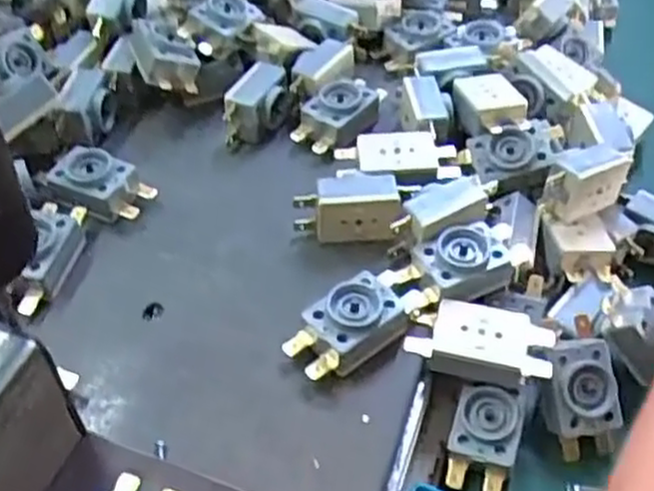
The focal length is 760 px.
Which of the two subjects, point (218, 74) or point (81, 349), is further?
point (218, 74)

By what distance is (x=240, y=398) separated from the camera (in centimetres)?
30.6

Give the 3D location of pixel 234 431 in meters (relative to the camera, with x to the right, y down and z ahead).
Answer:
(-0.036, 0.073, 0.297)

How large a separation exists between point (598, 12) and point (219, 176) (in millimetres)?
307

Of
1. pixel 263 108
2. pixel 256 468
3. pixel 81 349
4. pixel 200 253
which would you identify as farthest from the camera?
pixel 263 108

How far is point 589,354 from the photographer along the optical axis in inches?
12.64

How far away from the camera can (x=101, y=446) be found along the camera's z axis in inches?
10.54

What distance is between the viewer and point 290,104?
1.368ft

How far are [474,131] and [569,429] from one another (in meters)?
0.152

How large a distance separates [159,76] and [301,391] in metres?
0.190

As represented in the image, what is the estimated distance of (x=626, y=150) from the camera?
37.7cm

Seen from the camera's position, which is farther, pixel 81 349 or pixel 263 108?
pixel 263 108

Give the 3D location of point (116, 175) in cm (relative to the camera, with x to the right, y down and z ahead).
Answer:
(-10.3, -3.4, 36.9)

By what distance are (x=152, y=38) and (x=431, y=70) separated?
151 mm

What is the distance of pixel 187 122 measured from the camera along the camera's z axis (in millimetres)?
426

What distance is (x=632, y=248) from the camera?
379mm

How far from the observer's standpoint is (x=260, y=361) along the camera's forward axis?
31.5 cm

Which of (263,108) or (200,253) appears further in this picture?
(263,108)

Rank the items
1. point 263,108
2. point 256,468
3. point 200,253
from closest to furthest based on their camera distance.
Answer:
point 256,468
point 200,253
point 263,108

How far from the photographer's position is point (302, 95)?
42.0 cm

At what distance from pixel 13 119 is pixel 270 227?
13.9cm

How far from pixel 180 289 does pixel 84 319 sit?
0.144ft

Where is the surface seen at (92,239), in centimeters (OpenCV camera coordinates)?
(-11.3, -0.3, 36.5)
